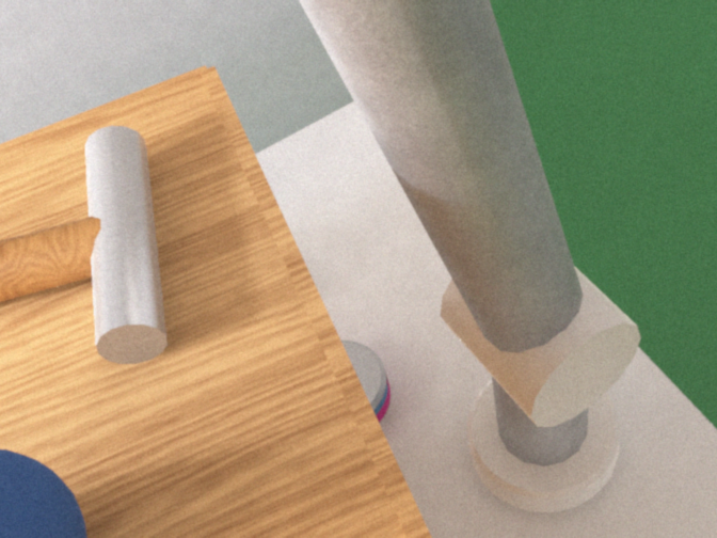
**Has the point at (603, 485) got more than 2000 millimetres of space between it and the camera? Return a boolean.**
false

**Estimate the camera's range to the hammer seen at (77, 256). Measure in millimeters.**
414 millimetres

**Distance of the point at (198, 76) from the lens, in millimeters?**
498 millimetres

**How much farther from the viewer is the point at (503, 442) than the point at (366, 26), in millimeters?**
414 millimetres

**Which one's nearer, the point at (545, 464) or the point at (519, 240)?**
the point at (519, 240)

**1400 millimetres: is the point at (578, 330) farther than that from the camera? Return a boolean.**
false

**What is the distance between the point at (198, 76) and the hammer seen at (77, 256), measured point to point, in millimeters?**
129 millimetres

